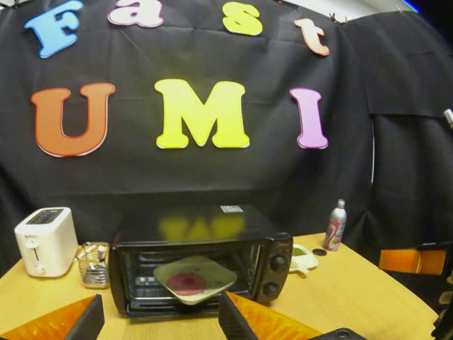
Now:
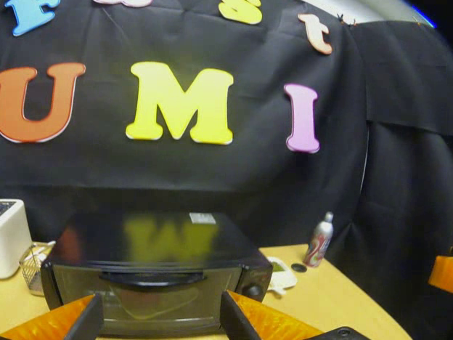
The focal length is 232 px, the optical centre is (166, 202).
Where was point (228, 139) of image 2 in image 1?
[246, 143]
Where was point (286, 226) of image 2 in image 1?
[305, 217]
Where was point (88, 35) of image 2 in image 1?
[112, 56]
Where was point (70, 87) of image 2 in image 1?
[103, 105]
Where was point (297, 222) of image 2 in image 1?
[315, 213]
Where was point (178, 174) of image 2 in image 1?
[206, 177]
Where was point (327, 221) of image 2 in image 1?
[339, 207]
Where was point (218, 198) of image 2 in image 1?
[243, 195]
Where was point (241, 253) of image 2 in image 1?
[267, 231]
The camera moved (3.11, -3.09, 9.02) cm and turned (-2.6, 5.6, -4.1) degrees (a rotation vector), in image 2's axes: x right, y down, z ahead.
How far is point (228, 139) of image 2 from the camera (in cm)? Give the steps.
In image 1: (246, 143)
Lens distortion: too large to triangulate
Estimated depth: about 67.7 cm
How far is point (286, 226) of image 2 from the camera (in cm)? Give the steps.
In image 1: (305, 217)
Lens distortion: too large to triangulate
Estimated depth: about 78.8 cm
